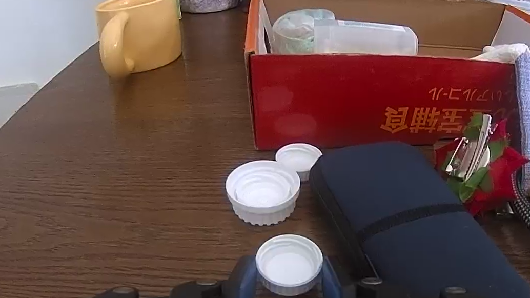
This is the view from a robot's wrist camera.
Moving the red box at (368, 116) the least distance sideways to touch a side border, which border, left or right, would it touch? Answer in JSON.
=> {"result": "right"}
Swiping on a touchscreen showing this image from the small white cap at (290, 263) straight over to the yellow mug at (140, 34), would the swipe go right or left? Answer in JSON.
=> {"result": "left"}
